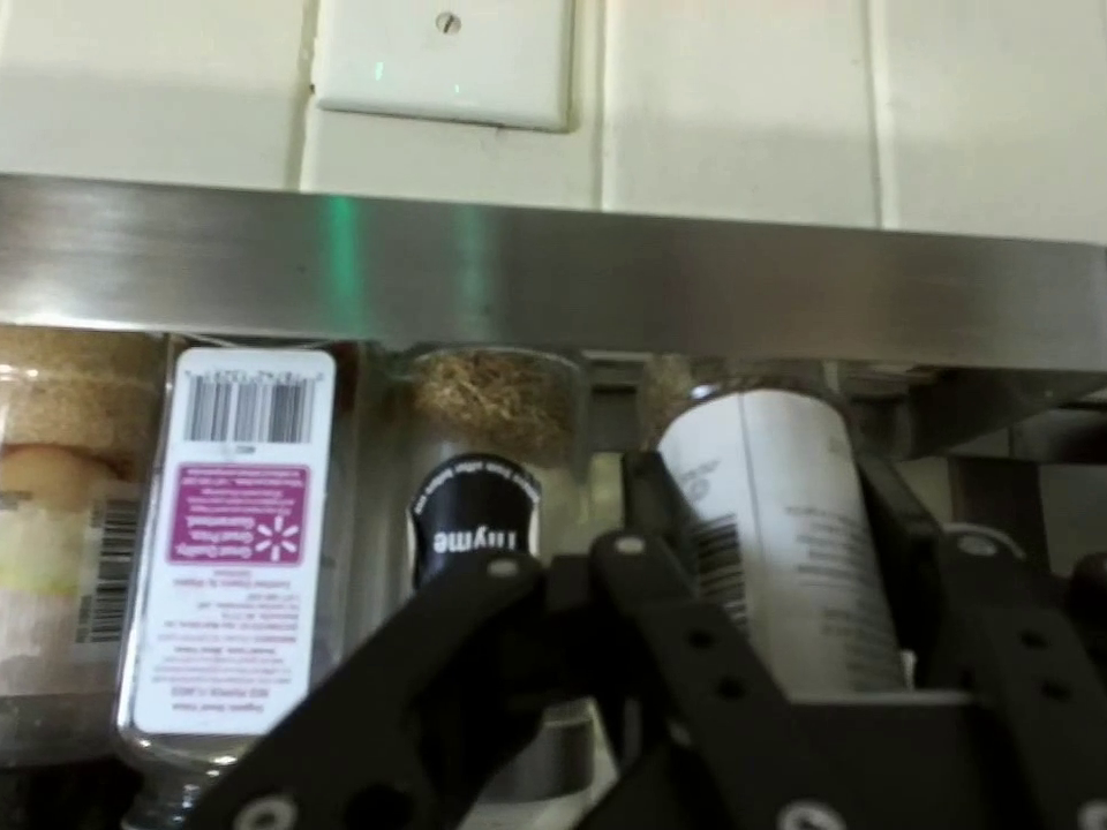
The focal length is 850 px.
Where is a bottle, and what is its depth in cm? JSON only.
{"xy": [814, 555], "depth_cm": 13.6}
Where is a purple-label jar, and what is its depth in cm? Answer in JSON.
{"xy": [247, 555], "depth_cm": 15.4}
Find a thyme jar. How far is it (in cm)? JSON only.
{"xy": [477, 519], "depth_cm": 16.0}
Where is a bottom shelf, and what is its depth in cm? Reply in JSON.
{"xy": [543, 258], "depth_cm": 13.9}
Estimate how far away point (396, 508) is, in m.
0.17
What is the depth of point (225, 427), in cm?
15.8
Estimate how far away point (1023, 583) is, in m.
0.12
